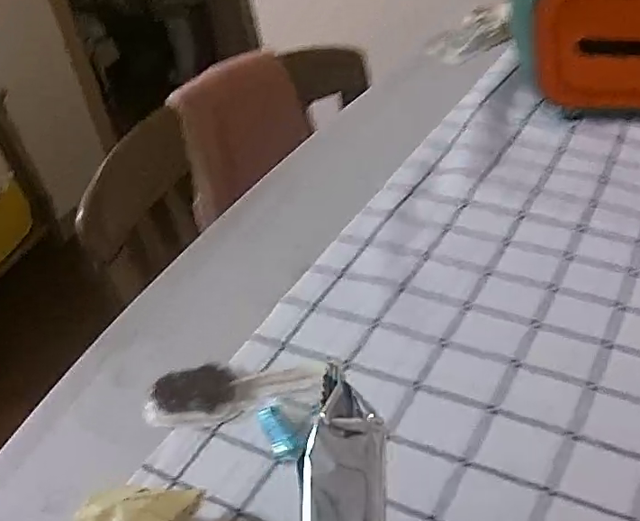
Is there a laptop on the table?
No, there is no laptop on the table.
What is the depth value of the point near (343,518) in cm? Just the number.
11
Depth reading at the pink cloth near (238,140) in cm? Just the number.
79
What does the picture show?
A table partly covered with a checked cloth holds several small wrapped items and a toaster-like object, with a wooden chair beside it.
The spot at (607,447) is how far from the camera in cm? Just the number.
32
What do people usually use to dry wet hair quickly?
A hair dryer
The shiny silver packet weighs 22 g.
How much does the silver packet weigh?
The silver packet weighs 22 g.
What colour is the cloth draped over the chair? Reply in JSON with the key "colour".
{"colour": "pink"}
